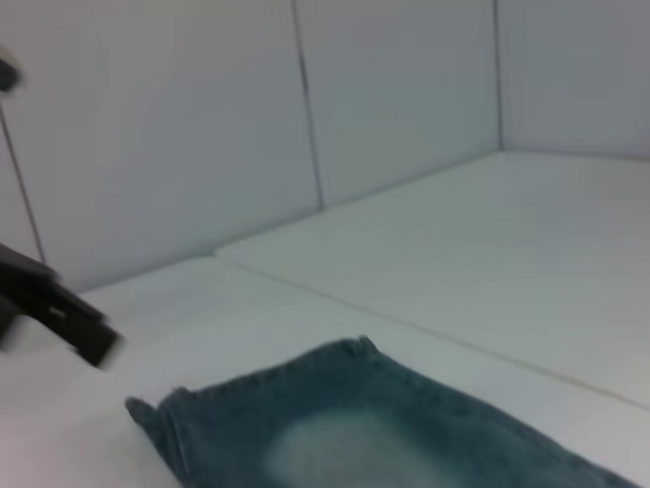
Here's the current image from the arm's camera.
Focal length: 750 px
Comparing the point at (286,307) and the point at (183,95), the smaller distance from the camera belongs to the point at (286,307).
